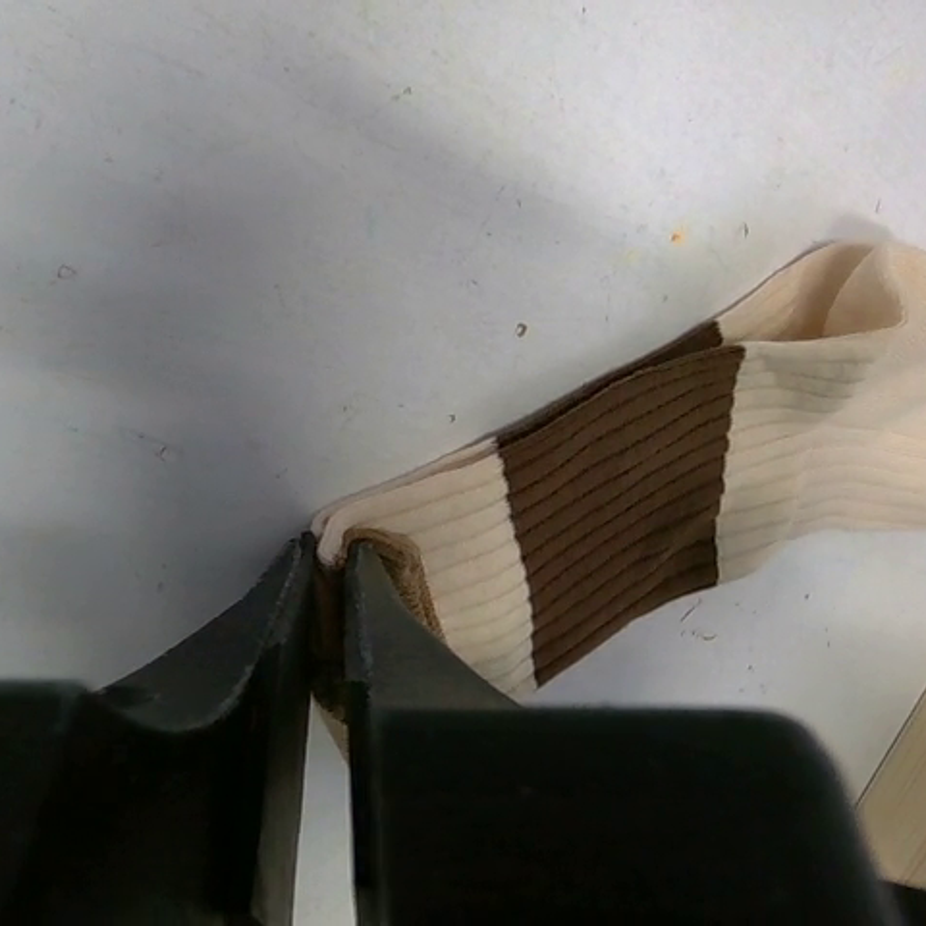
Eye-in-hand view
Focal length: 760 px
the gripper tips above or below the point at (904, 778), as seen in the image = above
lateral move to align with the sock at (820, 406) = right 12.7 cm
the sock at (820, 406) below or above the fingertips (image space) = above
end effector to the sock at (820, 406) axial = 6.0 cm
